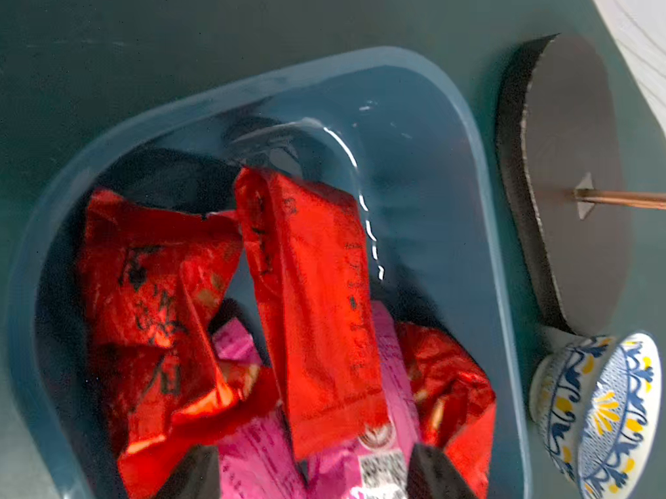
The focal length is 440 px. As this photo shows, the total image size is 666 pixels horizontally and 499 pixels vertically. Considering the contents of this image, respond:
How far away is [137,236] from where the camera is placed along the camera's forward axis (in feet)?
0.437

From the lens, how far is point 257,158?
18.1cm

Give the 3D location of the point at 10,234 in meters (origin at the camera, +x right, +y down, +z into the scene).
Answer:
(-0.104, -0.005, 0.137)

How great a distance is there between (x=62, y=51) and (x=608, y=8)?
1.305 ft

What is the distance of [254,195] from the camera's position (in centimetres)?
15.0

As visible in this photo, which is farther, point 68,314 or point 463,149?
point 463,149

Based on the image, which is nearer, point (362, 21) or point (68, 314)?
point (68, 314)

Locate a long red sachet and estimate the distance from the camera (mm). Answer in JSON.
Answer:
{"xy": [307, 306], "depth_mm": 149}

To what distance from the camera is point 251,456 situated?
0.525 feet

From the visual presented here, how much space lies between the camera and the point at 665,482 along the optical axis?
554 mm

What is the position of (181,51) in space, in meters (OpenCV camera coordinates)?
(-0.057, -0.070, 0.160)

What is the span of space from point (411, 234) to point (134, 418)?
0.444 feet

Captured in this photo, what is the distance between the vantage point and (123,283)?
0.421 feet

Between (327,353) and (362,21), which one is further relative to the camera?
(362,21)

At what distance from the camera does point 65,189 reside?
0.090m

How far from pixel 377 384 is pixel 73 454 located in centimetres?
9.8

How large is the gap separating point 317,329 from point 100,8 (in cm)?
12.5

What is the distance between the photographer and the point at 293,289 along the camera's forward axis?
0.146 m
